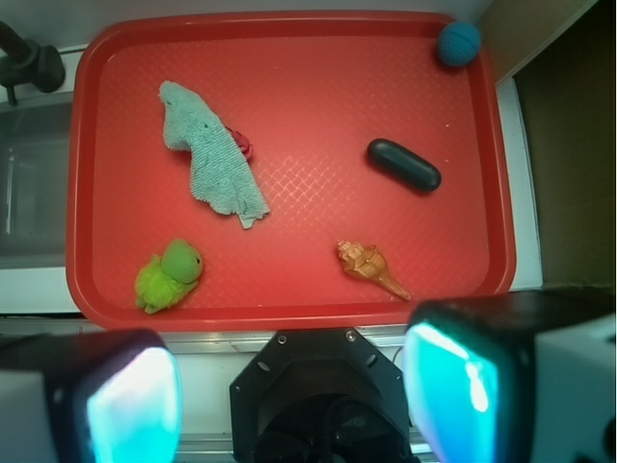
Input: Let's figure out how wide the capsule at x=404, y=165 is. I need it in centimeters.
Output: About 3 cm, judging by the image.
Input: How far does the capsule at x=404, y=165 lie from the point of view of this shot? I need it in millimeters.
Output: It's roughly 282 mm from the lens.
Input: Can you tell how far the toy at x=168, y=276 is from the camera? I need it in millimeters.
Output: The camera is 265 mm from the toy at x=168, y=276.
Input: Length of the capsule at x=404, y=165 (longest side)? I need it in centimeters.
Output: I'd guess 7 cm.
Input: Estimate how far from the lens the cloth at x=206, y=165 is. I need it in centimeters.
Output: I'd say 26 cm.
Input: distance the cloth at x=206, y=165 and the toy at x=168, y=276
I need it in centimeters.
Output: Estimated: 10 cm.
